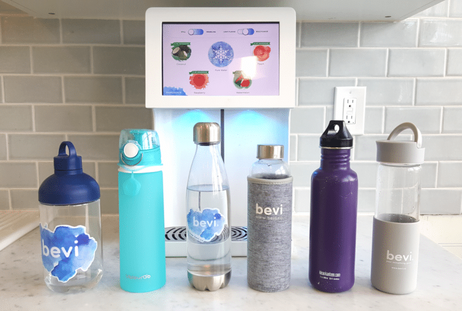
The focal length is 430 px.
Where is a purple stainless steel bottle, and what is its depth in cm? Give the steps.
Position in the image: (333, 213)
Edge pixels: (331, 291), (337, 121)
Apparent size = √((337 − 331)² + (291 − 121)²) = 170 px
Real size ≈ 25.4 cm
Depth = focal length × real size / apparent size = 430 × 25.4 / 170 = 64.2 cm
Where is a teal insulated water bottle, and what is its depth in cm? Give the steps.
Position in the image: (141, 211)
Edge pixels: (139, 129), (142, 292)
Apparent size = √((142 − 139)² + (292 − 129)²) = 163 px
Real size ≈ 24.6 cm
Depth = focal length × real size / apparent size = 430 × 24.6 / 163 = 64.9 cm
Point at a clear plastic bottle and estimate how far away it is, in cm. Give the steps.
Position in the image: (208, 213)
Edge pixels: (207, 123), (209, 290)
Apparent size = √((209 − 207)² + (290 − 123)²) = 167 px
Real size ≈ 26.3 cm
Depth = focal length × real size / apparent size = 430 × 26.3 / 167 = 67.7 cm
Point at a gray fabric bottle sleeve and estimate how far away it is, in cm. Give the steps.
Position in the image: (269, 233)
Edge pixels: (267, 291), (269, 179)
Apparent size = √((269 − 267)² + (291 − 179)²) = 112 px
Real size ≈ 16.9 cm
Depth = focal length × real size / apparent size = 430 × 16.9 / 112 = 64.9 cm
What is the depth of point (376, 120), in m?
0.989
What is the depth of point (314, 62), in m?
0.970
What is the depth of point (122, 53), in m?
0.961
